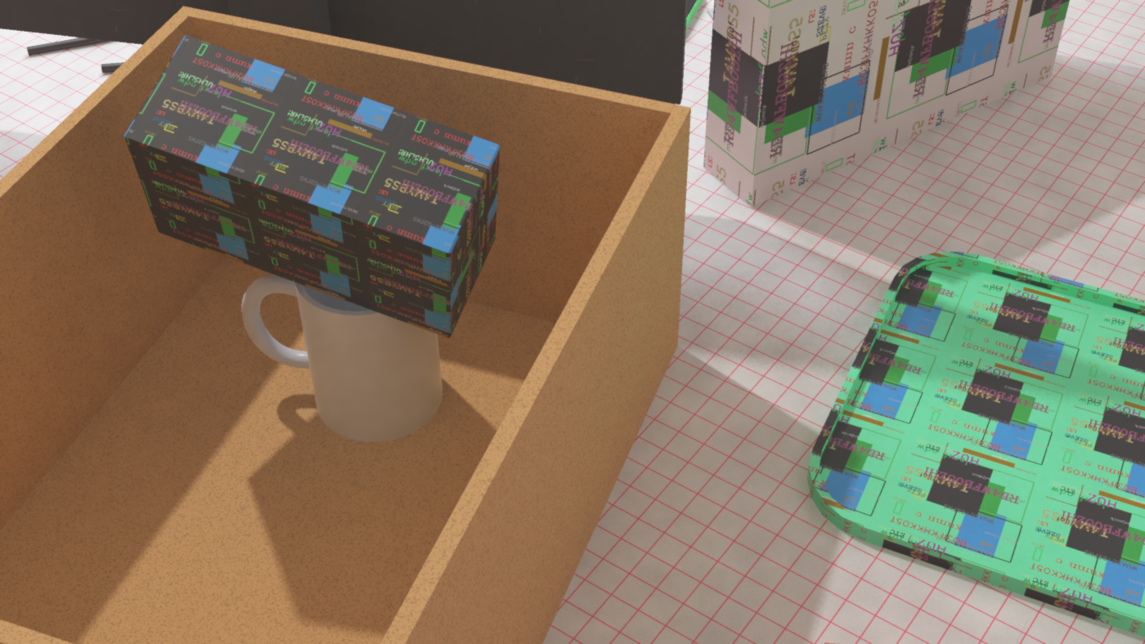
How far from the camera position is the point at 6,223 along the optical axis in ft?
2.41

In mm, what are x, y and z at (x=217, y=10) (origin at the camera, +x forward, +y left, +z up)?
(965, 228, 200)

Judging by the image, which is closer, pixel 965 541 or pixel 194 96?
pixel 194 96

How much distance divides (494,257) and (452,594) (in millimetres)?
341

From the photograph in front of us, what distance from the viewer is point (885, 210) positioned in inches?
38.75

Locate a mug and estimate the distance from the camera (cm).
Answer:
(355,362), 79.1 cm

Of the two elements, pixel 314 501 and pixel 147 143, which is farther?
pixel 314 501

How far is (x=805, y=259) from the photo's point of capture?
0.95 m

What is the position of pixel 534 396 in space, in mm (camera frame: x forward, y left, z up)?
(623, 16, -31)

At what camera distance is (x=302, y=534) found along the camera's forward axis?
2.572ft

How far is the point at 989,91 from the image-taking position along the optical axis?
1.06 metres

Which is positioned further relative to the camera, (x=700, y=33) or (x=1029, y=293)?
(x=700, y=33)

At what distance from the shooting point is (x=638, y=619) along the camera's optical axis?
0.75 meters

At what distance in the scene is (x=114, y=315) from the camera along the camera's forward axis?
2.766 ft

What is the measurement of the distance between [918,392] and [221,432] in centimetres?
39.4

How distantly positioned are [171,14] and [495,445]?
503 millimetres

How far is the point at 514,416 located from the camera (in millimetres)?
615

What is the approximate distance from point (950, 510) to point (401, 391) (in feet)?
0.98
